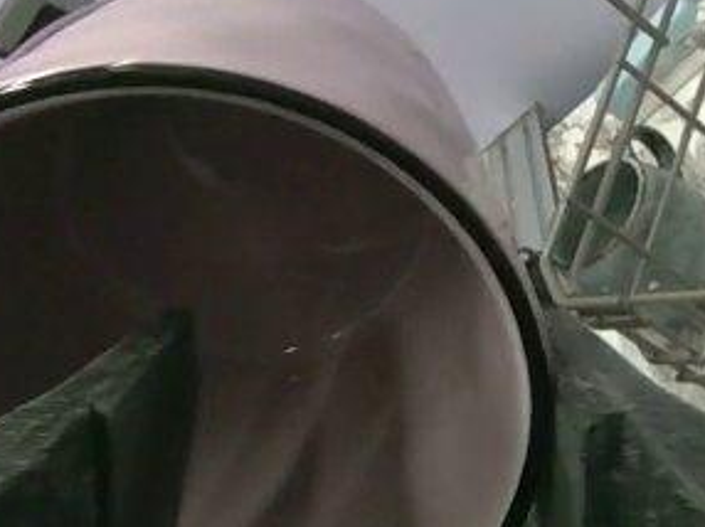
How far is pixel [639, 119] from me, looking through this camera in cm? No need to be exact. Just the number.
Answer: 74
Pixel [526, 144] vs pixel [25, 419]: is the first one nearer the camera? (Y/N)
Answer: N.
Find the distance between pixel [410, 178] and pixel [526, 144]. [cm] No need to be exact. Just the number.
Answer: 80
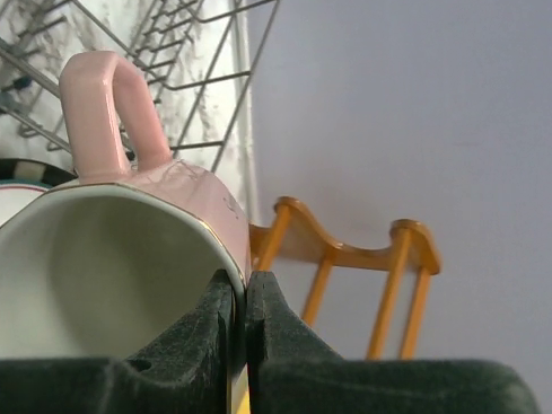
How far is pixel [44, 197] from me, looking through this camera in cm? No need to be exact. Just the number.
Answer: 12
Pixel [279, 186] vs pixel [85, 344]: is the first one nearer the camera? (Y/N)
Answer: N.
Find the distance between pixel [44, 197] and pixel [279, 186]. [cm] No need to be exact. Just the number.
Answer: 60
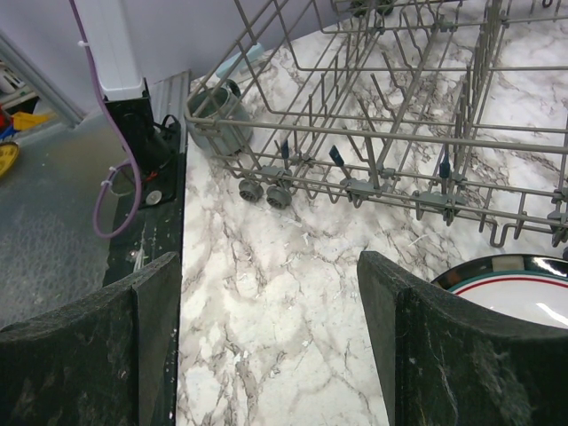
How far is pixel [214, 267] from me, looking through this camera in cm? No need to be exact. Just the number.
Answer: 46
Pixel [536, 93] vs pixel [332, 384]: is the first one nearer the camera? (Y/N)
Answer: N.
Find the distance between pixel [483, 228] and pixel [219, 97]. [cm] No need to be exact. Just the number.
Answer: 41
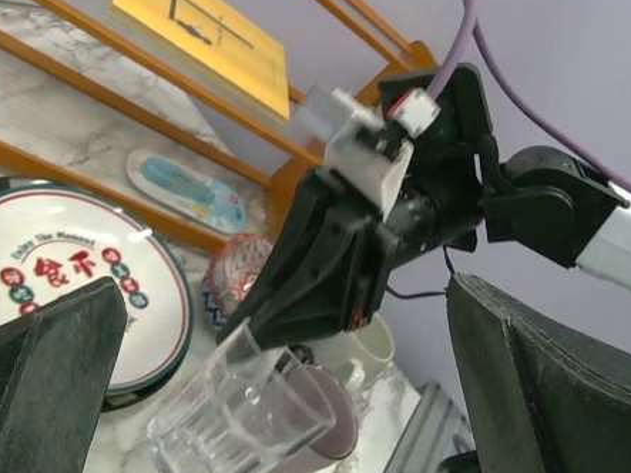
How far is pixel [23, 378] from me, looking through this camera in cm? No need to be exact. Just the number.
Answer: 10
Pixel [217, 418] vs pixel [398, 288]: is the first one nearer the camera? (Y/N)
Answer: Y.
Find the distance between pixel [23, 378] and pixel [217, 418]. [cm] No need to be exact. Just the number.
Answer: 24
